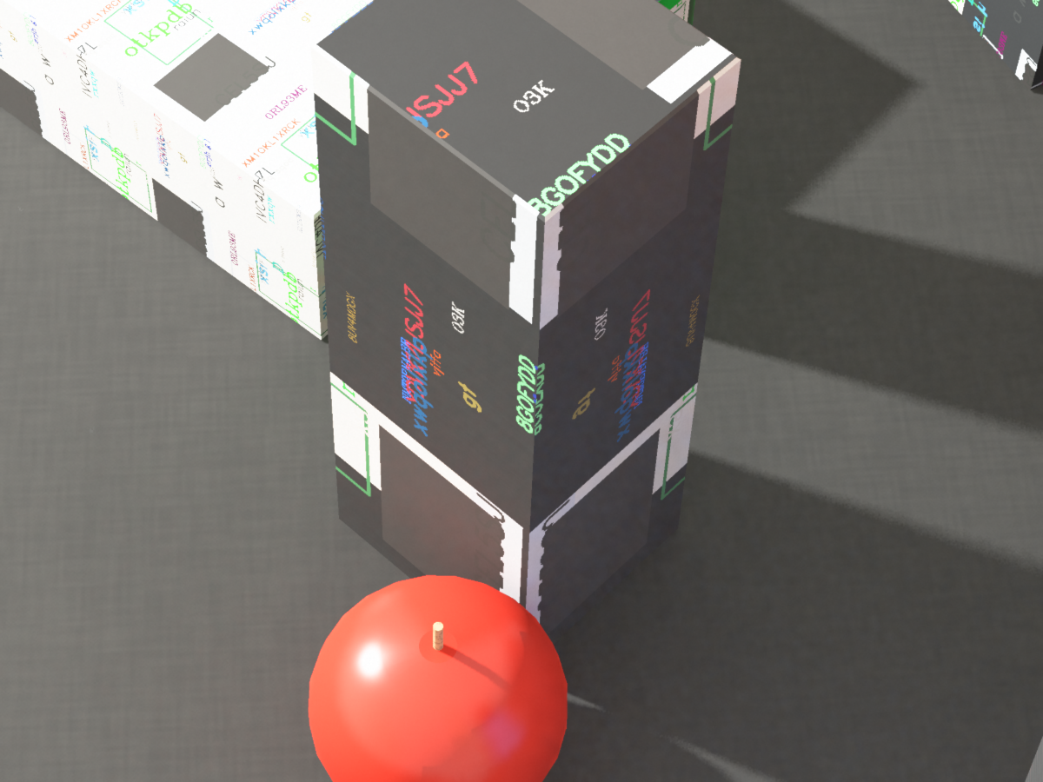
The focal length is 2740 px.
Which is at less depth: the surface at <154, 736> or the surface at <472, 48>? the surface at <472, 48>
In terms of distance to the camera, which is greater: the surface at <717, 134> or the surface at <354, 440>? the surface at <354, 440>
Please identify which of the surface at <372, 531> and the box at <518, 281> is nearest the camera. the box at <518, 281>
